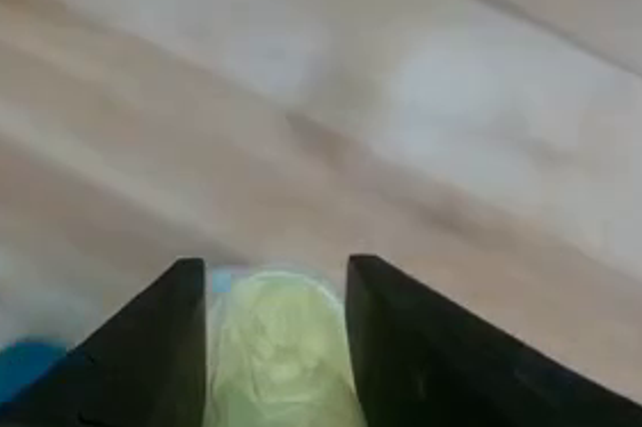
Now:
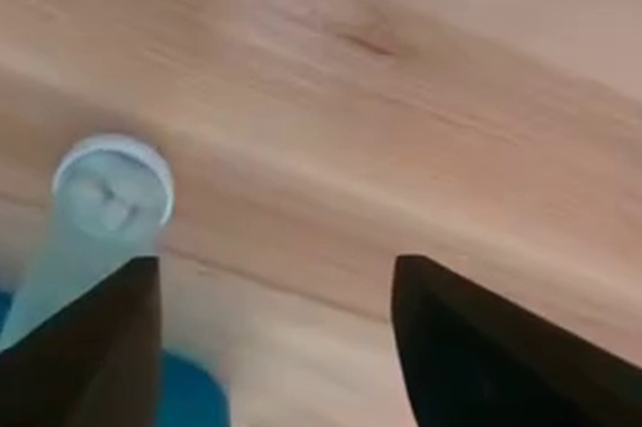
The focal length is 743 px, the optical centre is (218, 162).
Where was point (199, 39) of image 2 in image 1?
[312, 205]
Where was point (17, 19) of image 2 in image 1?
[176, 176]
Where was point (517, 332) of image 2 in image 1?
on the gripper
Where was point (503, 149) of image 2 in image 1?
[548, 314]
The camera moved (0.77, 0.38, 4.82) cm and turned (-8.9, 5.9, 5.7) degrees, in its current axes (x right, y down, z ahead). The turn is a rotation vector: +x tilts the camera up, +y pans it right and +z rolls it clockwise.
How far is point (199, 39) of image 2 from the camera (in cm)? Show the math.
Same point in image 1: (312, 205)
Lens distortion: small
Corrected for the turn = (312, 205) rotated by (8.9, -5.9, -5.7) degrees = (233, 84)
Disparity in y = 84 − 39 = 45 px
Pixels from centre = 84 − 162 = -78 px
Depth = (focal length × move down − pixels from centre × move ahead) / disparity = (743 × 0.38 − (-78) × 4.82) / 45 = (282.34 − (-375.96)) / 45 = 658.3 / 45 = 14.6 cm
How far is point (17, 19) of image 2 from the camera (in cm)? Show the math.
Same point in image 1: (176, 176)
Lens distortion: small
Corrected for the turn = (176, 176) rotated by (8.9, -5.9, -5.7) degrees = (94, 68)
Disparity in x = 94 − 17 = 77 px
Pixels from centre = 94 − 218 = -124 px
Depth = (focal length × move right − pixels from centre × move ahead) / disparity = (743 × 0.77 − (-124) × 4.82) / 77 = (572.11 − (-597.68)) / 77 = 1169.79 / 77 = 15.2 cm
